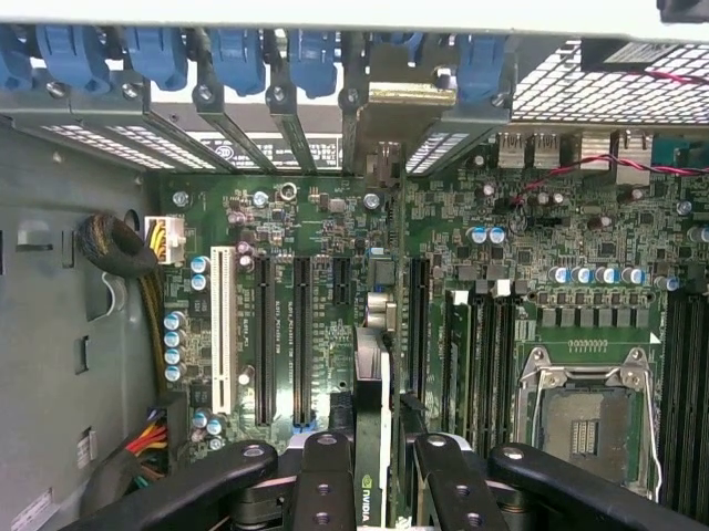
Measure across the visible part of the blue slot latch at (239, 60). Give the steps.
Actual size ≈ 1.2 cm
Edge pixels: (214, 64), (261, 58)
Size in pixels = √((261 − 214)² + (64 − 58)²) = 47 px
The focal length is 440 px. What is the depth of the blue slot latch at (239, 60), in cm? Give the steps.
Distance from the camera = focal length × actual size ÷ size in pixels = 440 × 1.2 ÷ 47 = 11.2 cm
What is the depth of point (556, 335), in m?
0.237
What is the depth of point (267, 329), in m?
0.232
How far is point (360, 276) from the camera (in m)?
0.233
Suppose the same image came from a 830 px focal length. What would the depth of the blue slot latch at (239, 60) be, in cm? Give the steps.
Distance from the camera = focal length × actual size ÷ size in pixels = 830 × 1.2 ÷ 47 = 21.2 cm
